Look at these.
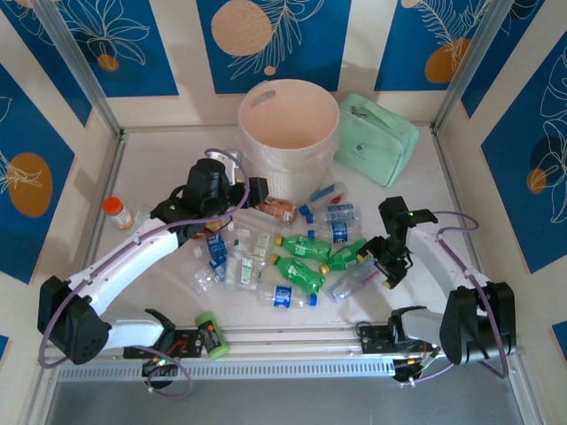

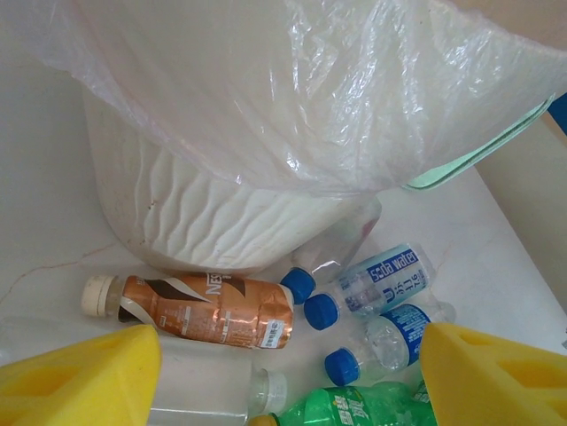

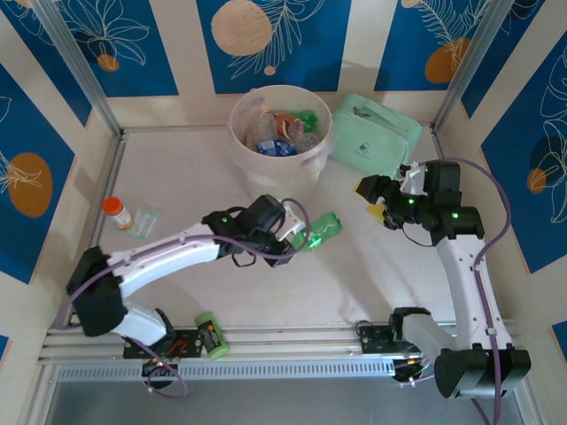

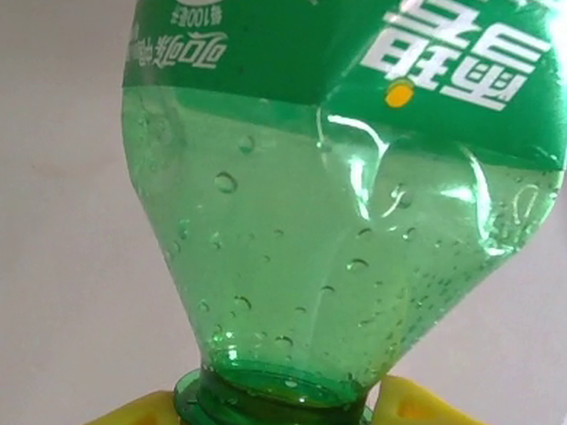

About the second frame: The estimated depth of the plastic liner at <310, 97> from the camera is 4 inches.
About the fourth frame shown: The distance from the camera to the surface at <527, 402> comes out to 10 inches.
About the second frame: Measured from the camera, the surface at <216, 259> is 10 inches away.
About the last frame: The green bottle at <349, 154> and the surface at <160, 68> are 1 inch apart.
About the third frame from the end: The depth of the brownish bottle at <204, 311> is 11 inches.
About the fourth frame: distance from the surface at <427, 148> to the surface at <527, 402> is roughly 9 inches
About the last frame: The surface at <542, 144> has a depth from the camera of 3 inches.
